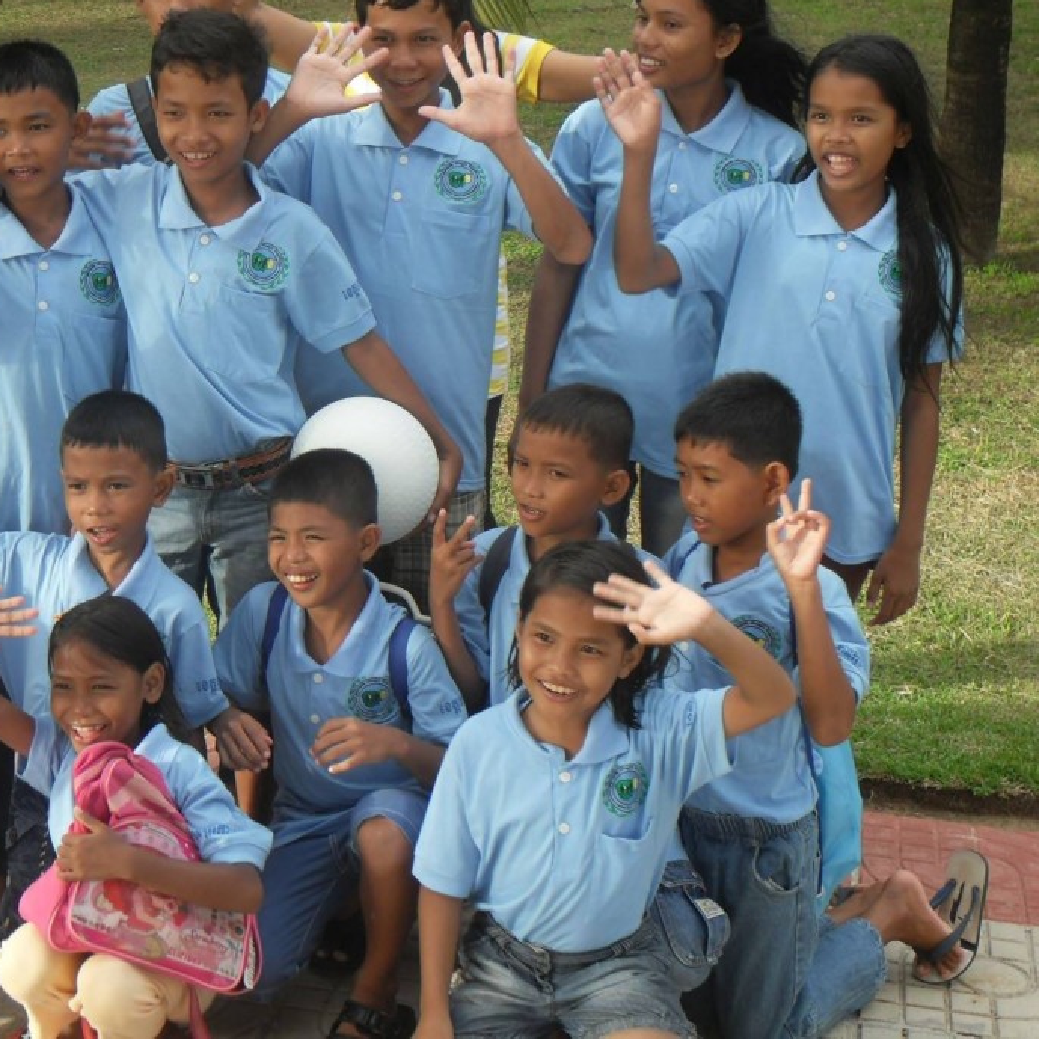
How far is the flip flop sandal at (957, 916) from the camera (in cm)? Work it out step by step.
Edges: (972, 850), (939, 985)
Real size ≈ 29.6 cm
Apparent size = √((972 - 939)² + (985 - 850)²) = 139 px
Focal length ≈ 1830 px
Distance from the camera = focal length × real size / apparent size = 1830 × 29.6 / 139 = 389.7 cm
